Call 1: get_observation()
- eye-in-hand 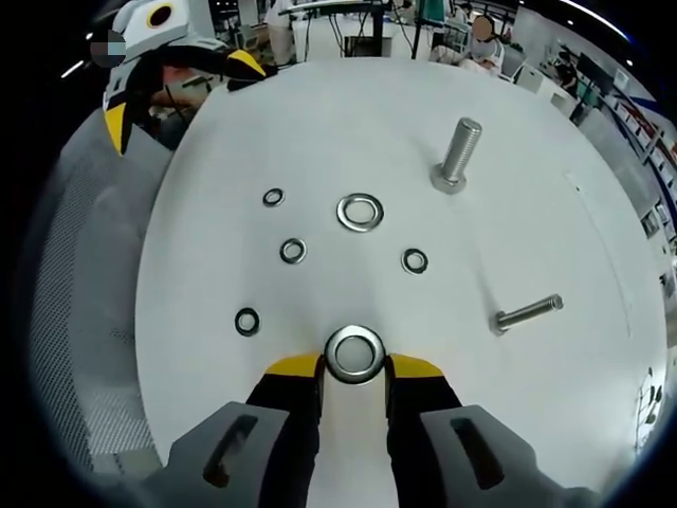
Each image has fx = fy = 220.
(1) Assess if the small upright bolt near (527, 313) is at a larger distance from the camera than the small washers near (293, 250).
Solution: No.
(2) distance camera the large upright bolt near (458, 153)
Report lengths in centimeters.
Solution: Approx. 14.5 centimeters.
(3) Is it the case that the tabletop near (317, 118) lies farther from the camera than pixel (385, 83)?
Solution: No.
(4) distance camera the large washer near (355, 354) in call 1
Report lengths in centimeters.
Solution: Approx. 12.2 centimeters.
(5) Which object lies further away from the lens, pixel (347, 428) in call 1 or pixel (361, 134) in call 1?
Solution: Pixel (361, 134) in call 1.
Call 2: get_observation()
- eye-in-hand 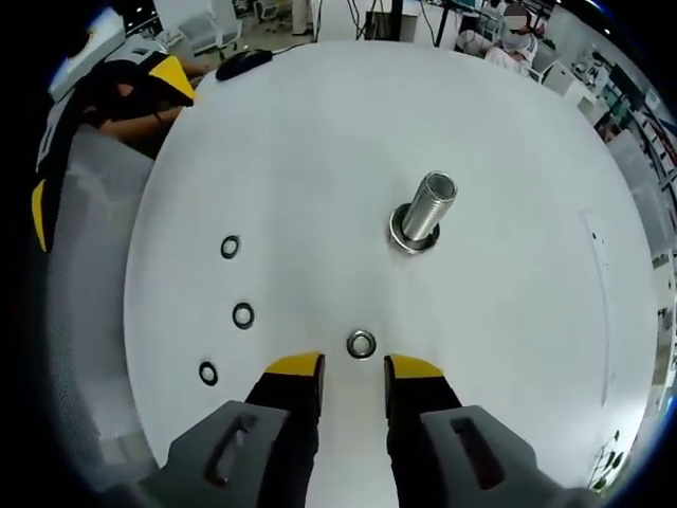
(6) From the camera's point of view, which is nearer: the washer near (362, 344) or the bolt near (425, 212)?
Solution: The bolt.
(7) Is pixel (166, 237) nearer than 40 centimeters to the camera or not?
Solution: Yes.
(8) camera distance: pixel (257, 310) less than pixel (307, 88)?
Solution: Yes.
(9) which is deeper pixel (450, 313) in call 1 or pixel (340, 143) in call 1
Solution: Pixel (340, 143) in call 1.
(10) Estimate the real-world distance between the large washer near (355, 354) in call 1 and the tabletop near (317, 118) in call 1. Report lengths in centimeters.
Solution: Approx. 24.9 centimeters.
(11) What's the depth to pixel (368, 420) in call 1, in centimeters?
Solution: Approx. 10.4 centimeters.
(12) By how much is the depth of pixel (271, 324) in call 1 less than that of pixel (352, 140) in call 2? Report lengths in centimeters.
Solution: 5.9 centimeters.
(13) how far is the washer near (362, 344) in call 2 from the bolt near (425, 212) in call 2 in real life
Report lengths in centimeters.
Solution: Approx. 8.9 centimeters.
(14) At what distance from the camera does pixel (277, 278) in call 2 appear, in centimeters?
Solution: Approx. 15.1 centimeters.
